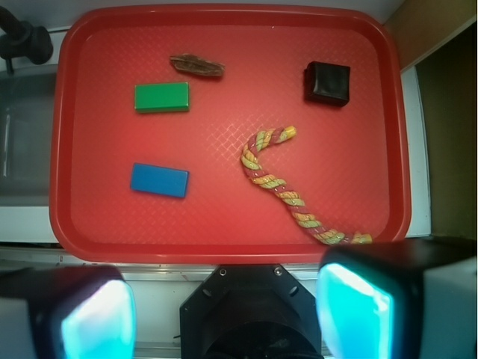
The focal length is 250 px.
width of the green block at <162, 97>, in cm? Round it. 3 centimeters
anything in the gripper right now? No, the gripper isn't holding anything.
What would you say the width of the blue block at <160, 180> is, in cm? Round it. 3 centimeters
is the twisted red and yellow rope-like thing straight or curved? It's curved, with a hook-like bend at one end.
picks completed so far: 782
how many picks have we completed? We've completed 782 picks so far.
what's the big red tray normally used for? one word Carrying
